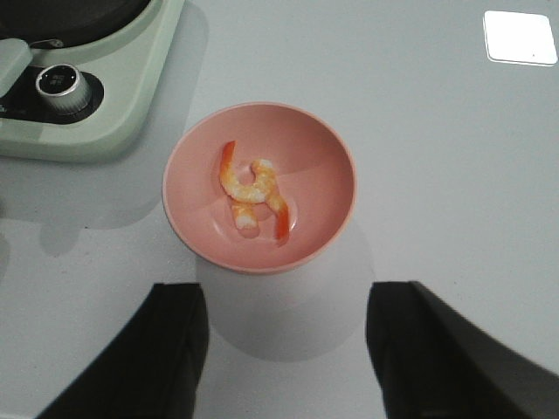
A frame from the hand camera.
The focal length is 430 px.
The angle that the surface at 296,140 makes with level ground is 63°.
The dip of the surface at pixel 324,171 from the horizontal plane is 60°.
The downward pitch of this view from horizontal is 64°.
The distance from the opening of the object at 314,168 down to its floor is 0.052 m.
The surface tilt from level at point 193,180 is 63°.
